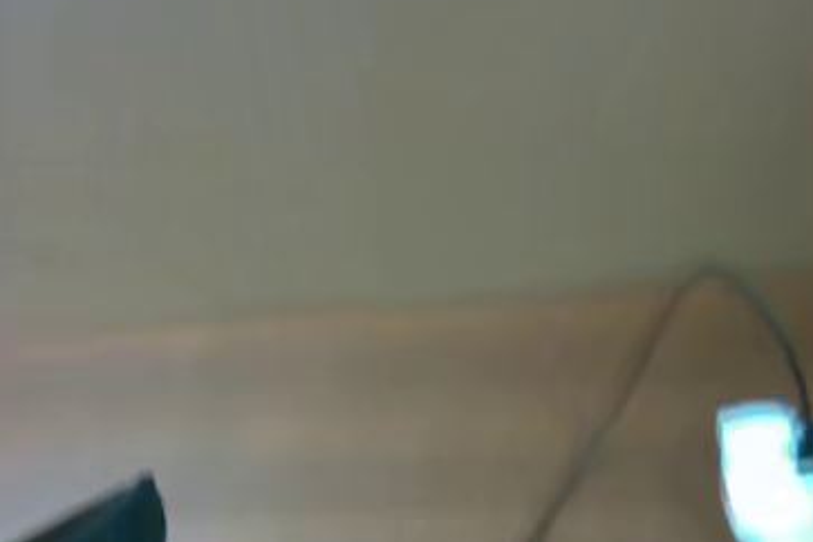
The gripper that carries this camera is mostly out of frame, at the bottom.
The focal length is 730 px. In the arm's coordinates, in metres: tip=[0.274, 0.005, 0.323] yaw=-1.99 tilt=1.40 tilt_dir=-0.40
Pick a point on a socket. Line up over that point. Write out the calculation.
Socket: pixel (787, 507)
Going straight down, the gripper lands: below the image
Gap right in the image ~ 0.120 m
Gap up in the image ~ 0.196 m
Image right, in the arm's axes = (cos(yaw), sin(yaw)) = (cos(-1.99), sin(-1.99)) = (-0.407, -0.913)
Image up, in the arm's axes = (-sin(yaw), cos(yaw)) = (0.913, -0.407)
Move = gap right * image right + gap up * image up = 0.120 * (-0.407, -0.913) + 0.196 * (0.913, -0.407) = (0.130, -0.189) m
New position = tip + move = (0.274, 0.005) + (0.130, -0.189) = (0.404, -0.184) m
Length of the move = sqrt(0.130**2 + (-0.189)**2) = 0.229 m
Lined up to begin with (within 0.02 m)? 0.229 >= 0.02, so no
